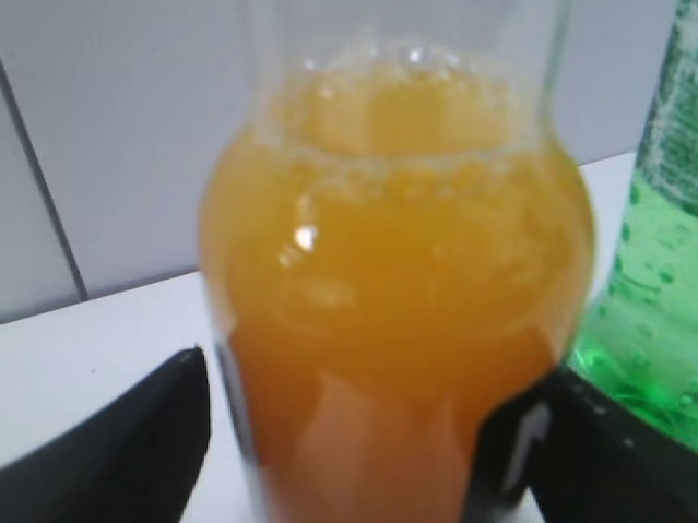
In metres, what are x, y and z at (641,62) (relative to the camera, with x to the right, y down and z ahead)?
(0.167, -0.113, 0.305)

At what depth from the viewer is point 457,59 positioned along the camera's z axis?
0.270m

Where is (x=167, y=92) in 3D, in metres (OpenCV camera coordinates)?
(-0.072, -0.067, 0.211)

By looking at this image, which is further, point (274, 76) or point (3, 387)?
point (274, 76)

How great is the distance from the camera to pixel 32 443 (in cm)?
18.9

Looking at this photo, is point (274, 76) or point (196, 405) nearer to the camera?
point (196, 405)

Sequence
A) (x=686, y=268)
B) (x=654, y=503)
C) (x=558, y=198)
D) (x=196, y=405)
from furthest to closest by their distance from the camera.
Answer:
(x=558, y=198) → (x=686, y=268) → (x=196, y=405) → (x=654, y=503)

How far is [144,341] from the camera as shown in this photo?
222 mm

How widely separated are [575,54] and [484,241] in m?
0.116

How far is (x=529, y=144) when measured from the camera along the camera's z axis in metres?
0.312

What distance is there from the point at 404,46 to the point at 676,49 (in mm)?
154

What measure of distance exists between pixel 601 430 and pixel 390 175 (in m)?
0.221

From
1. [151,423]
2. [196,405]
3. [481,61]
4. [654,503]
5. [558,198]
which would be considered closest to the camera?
[654,503]

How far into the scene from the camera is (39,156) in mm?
207

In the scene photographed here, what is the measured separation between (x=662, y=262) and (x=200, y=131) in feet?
0.578

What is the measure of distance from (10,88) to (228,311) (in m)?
0.115

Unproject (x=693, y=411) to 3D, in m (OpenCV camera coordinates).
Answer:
(0.097, 0.042, 0.155)

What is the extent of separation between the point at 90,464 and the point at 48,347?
0.173m

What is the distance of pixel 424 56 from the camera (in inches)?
10.44

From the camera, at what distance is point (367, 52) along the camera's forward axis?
0.257 meters

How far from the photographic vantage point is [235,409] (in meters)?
0.194

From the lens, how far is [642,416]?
163mm

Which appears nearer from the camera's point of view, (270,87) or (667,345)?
(667,345)
